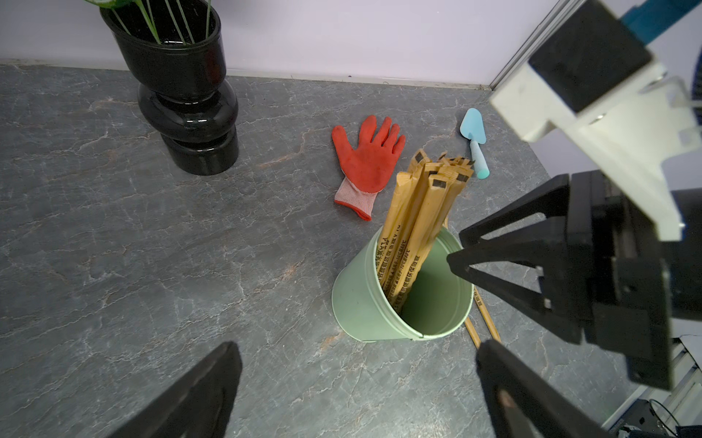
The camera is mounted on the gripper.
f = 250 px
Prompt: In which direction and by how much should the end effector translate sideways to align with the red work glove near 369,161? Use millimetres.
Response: 28 mm right

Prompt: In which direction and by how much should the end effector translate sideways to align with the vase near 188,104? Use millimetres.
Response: 181 mm left

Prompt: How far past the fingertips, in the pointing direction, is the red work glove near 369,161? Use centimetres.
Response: 38.3 cm

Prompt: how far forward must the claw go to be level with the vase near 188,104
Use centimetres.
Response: 23.1 cm

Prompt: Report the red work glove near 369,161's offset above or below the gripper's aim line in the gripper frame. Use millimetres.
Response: 34 mm down

